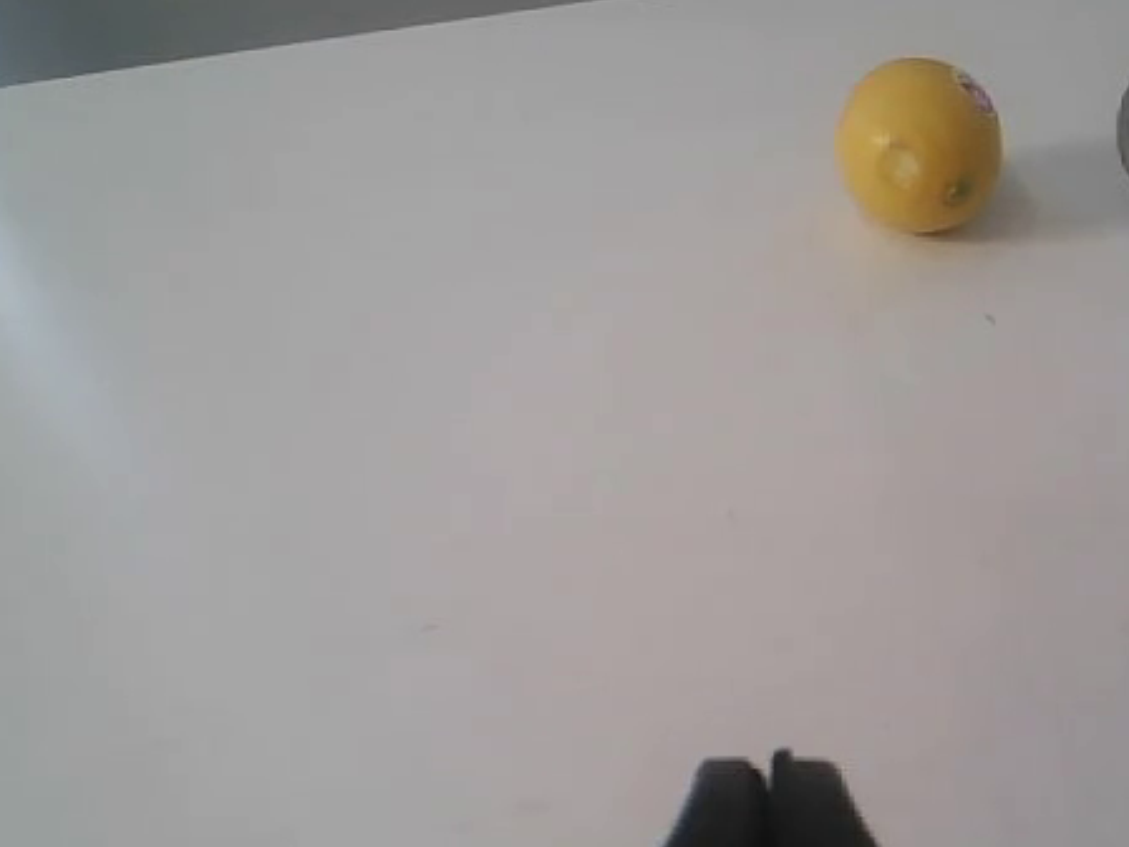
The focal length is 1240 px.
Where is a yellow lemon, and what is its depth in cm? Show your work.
Location: (918, 132)
Edges: (844, 108), (993, 182)
Apparent size = sqrt((993 - 844)^2 + (182 - 108)^2) = 166 px
True size: about 5.8 cm
Depth = focal length * true size / apparent size = 1240 * 5.8 / 166 = 43.3 cm
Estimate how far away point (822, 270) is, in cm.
43.5
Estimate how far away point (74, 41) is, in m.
0.80
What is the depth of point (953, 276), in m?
0.42
